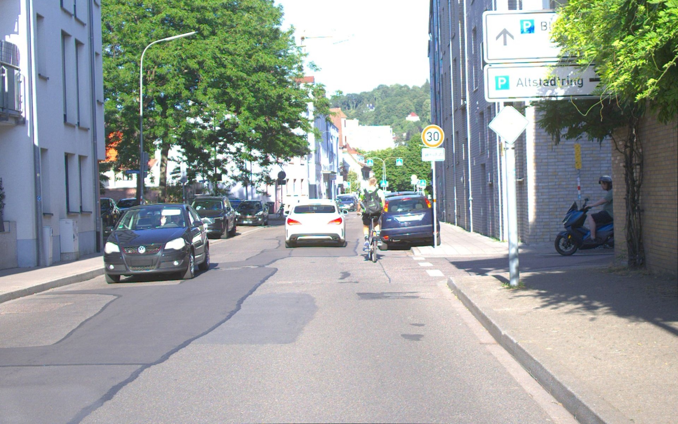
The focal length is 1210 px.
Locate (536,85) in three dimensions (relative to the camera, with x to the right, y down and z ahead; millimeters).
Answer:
(2744, -1666, 16631)

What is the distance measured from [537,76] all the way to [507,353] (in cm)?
567

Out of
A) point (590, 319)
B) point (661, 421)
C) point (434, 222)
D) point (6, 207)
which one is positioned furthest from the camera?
point (434, 222)

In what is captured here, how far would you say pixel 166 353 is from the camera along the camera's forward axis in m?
12.4

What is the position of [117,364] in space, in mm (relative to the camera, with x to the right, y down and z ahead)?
(-2104, 1485, 11580)

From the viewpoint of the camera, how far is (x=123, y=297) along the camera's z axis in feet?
64.6

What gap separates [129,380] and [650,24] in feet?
17.7

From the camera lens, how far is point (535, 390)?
9.85 meters

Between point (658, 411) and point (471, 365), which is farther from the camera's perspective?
point (471, 365)

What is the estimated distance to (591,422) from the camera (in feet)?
26.9

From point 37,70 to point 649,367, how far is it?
20.2m

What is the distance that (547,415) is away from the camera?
8675mm

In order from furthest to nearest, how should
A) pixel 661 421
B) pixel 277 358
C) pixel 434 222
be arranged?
pixel 434 222
pixel 277 358
pixel 661 421

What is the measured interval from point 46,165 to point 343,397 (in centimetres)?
1924

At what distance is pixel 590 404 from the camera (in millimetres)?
8385

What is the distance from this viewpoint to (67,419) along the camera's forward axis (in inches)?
342

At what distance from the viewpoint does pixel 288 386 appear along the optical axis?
33.6ft

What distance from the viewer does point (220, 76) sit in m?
55.5

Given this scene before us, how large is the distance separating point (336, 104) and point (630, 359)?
54384 millimetres

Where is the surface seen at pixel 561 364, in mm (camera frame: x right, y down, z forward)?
(1871, 1299, 10084)

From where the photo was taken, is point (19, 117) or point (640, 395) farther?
point (19, 117)

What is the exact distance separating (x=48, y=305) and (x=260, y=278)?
4.39 meters

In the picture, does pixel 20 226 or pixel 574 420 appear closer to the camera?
pixel 574 420
